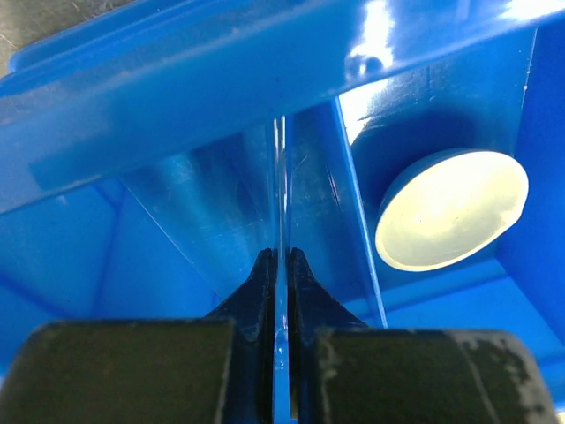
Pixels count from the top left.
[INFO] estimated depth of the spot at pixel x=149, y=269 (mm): 134
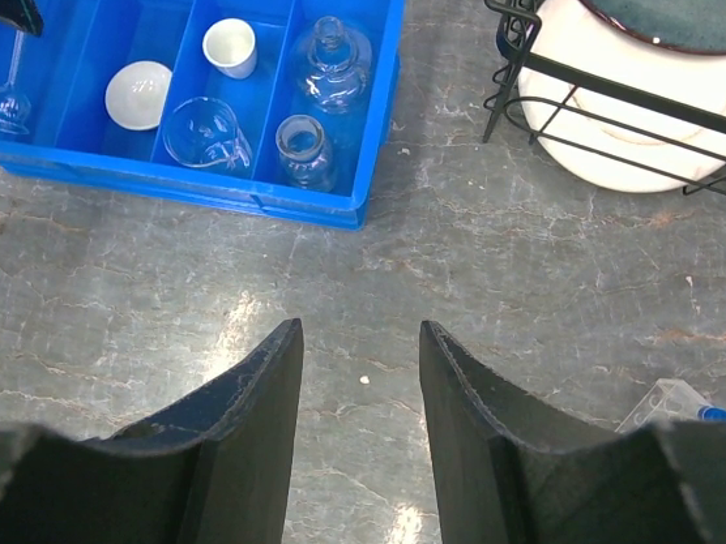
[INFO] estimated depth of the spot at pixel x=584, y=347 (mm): 423
